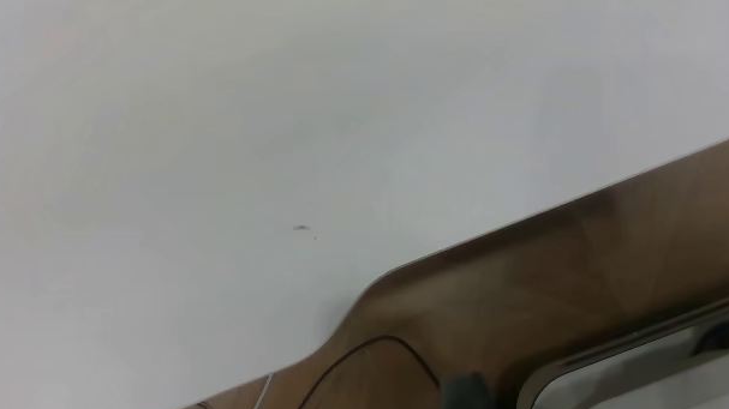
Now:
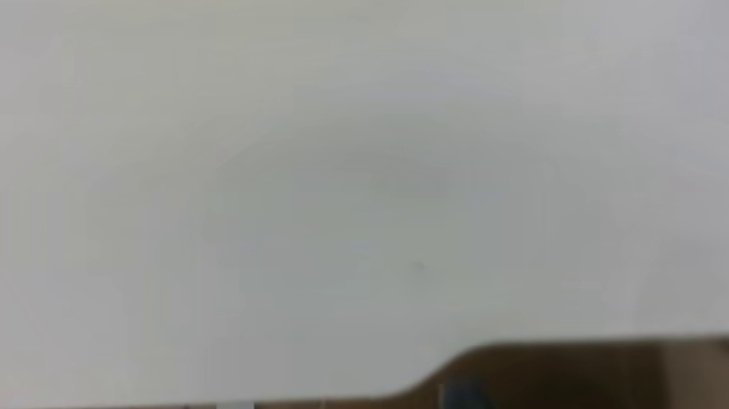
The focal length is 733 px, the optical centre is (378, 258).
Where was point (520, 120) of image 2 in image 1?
[310, 17]
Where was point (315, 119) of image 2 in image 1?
[76, 85]
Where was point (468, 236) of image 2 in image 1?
[296, 168]
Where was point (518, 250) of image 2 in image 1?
[352, 166]
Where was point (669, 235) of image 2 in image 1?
[504, 100]
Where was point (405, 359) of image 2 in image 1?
[271, 319]
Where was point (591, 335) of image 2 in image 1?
[453, 232]
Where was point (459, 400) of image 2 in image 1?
on the gripper
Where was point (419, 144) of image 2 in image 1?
[207, 79]
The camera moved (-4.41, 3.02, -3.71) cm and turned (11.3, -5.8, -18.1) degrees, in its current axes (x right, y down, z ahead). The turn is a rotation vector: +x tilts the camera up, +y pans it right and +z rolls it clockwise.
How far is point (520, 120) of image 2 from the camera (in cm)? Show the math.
Match in image 1: (310, 17)
Lens distortion: small
With the camera's turn undone = (310, 17) rotated by (-11.3, 5.8, 18.1) degrees = (437, 170)
Shift in x = 437 - 520 = -83 px
Pixels from centre = 437 - 378 = 59 px
Depth = (focal length * move right - pixels from centre * move ahead) / shift = (733 * (-4.41) - 59 * (-3.71)) / (-83) = (-3232.53 - (-218.89)) / (-83) = -3013.64 / (-83) = 36.3 cm
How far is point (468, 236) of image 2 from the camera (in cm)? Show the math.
Match in image 1: (296, 168)
Lens distortion: small
With the camera's turn undone = (296, 168) rotated by (-11.3, 5.8, 18.1) degrees = (379, 302)
Shift in x = 379 - 468 = -89 px
Pixels from centre = 379 - 378 = 1 px
Depth = (focal length * move right - pixels from centre * move ahead) / shift = (733 * (-4.41) - 1 * (-3.71)) / (-89) = (-3232.53 - (-3.71)) / (-89) = -3228.82 / (-89) = 36.3 cm
